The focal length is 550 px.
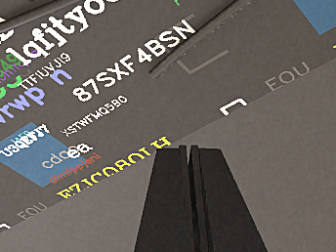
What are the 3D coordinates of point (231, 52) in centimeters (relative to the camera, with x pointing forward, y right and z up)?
(29.1, 3.3, 3.9)

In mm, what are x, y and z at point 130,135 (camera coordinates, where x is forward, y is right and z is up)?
(337, -23, -6)

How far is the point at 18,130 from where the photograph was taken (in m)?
0.33

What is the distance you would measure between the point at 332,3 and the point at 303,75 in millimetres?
49

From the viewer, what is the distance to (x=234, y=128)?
0.34 m

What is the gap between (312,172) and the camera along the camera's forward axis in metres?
0.37

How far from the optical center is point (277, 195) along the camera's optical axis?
393mm

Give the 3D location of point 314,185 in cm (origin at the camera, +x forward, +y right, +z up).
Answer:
(38.5, 10.0, -4.0)

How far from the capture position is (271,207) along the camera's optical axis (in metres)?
0.40

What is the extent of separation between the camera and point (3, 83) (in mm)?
299

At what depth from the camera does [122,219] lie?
1.338 ft

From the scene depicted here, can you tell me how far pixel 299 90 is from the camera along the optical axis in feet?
1.03

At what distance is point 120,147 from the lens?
0.34 m
